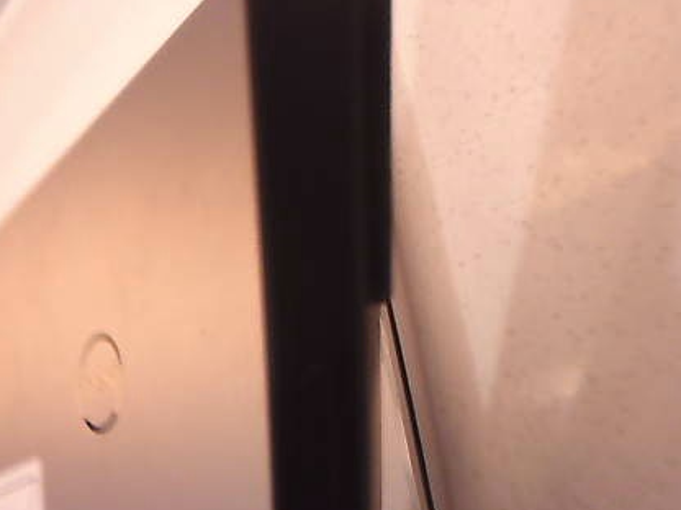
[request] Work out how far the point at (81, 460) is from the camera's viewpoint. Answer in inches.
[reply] 12.7 inches
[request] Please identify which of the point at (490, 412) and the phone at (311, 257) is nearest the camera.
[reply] The phone at (311, 257)
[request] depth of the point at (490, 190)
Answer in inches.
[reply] 7.7 inches
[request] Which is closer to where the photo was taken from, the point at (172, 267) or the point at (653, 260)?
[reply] The point at (653, 260)
